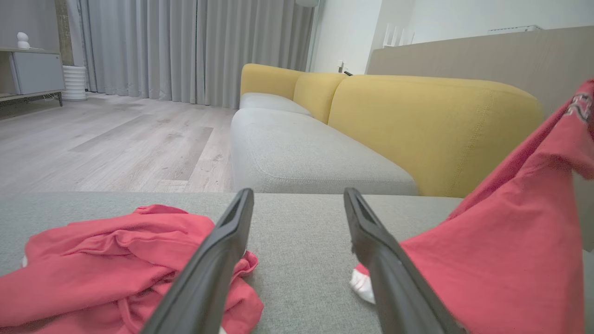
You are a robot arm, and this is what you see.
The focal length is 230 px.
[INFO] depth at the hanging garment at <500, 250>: 203 mm
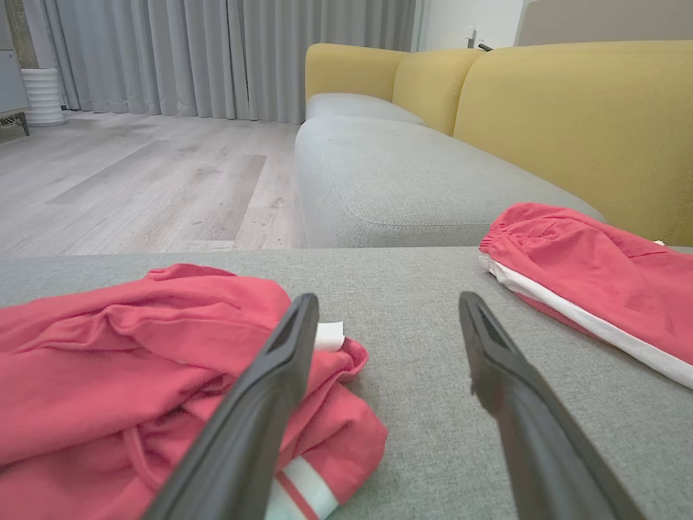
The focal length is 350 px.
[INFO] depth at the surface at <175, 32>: 3052 mm
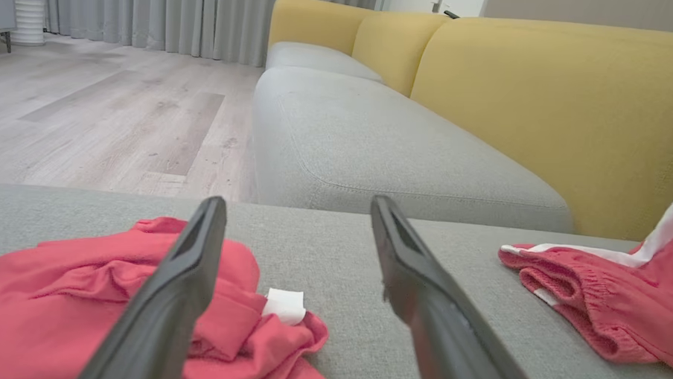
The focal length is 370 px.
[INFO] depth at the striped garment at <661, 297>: 299 mm
